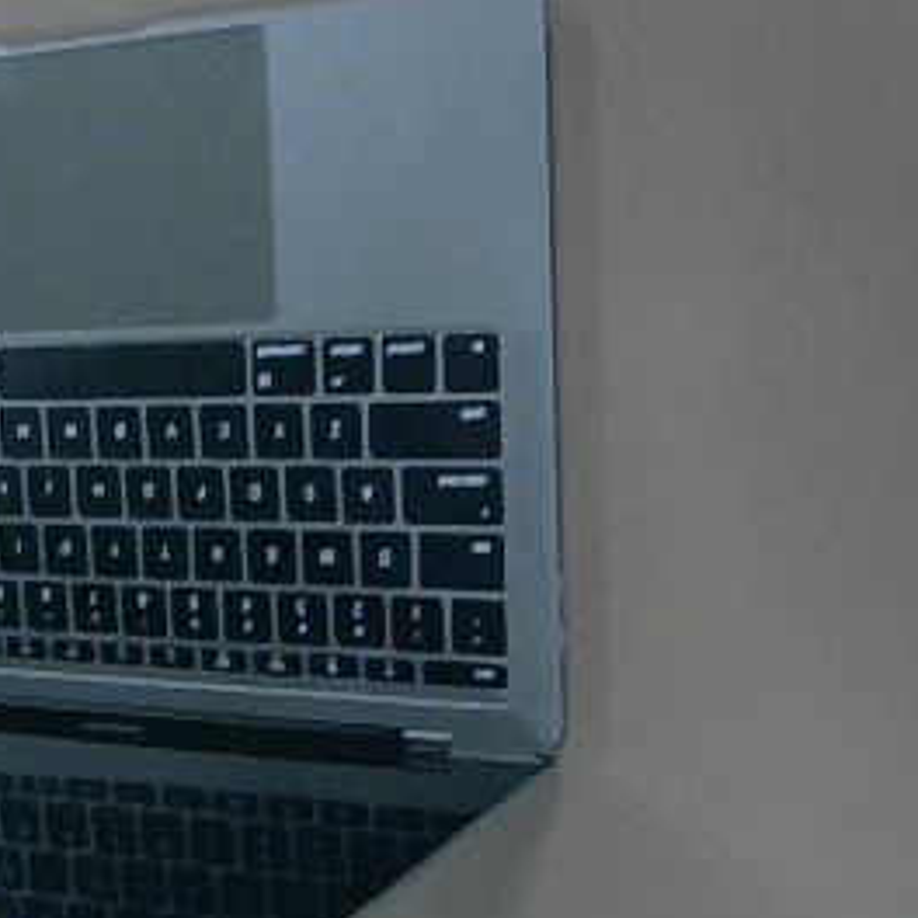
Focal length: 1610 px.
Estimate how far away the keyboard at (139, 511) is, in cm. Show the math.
Physical size ≈ 10.0 cm
Edges: (139, 345), (139, 669)
Size in pixels = 669 - 345 = 324 px
Depth = focal length × physical size / size in pixels = 1610 × 10.0 / 324 = 49.7 cm
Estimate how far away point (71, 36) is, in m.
0.49
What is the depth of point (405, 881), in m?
0.36
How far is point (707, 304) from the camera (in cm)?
42.1
